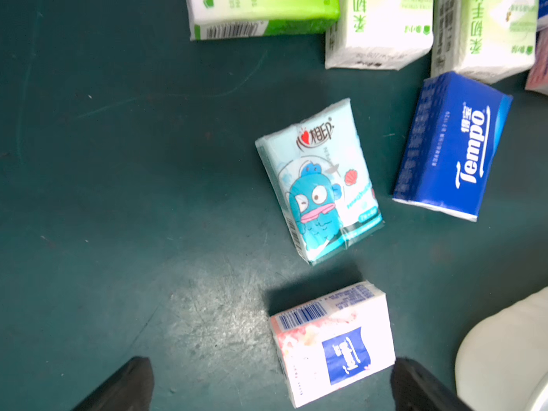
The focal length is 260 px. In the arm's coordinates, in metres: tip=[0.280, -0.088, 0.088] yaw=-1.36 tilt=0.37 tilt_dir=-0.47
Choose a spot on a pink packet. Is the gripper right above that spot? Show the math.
Pink packet: at (331, 344)
Where the gripper would land: (244, 287)
Gap right in the image ≈ 0.048 m
Gap up in the image ≈ -0.027 m
Image right, in the arm's axes = (cos(yaw), sin(yaw)) = (cos(-1.36), sin(-1.36)) = (0.209, -0.978)
Image up, in the arm's axes = (-sin(yaw), cos(yaw)) = (0.978, 0.209)
Move = gap right × image right + gap up × image up = 0.048 × (0.209, -0.978) + (-0.027) × (0.978, 0.209) = (-0.016, -0.053) m
New position = tip + move = (0.280, -0.088) + (-0.016, -0.053) = (0.264, -0.141) m
Length of the move = √((-0.016)² + (-0.053)²) = 0.055 m
Lined up (within 0.02 m)? 0.055 ≥ 0.02, so no
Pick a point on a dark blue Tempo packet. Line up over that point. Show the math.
Dark blue Tempo packet: at (453, 145)
Where the gripper would land: (244, 287)
Gap right in the image ≈ 0.120 m
Gap up in the image ≈ 0.083 m
Image right, in the arm's axes = (cos(yaw), sin(yaw)) = (cos(-1.36), sin(-1.36)) = (0.209, -0.978)
Image up, in the arm's axes = (-sin(yaw), cos(yaw)) = (0.978, 0.209)
Move = gap right × image right + gap up × image up = 0.120 × (0.209, -0.978) + 0.083 × (0.978, 0.209) = (0.106, -0.100) m
New position = tip + move = (0.280, -0.088) + (0.106, -0.100) = (0.386, -0.188) m
Length of the move = √(0.106² + (-0.100)²) = 0.146 m
Already lined up (within 0.02 m)? 0.146 ≥ 0.02, so no
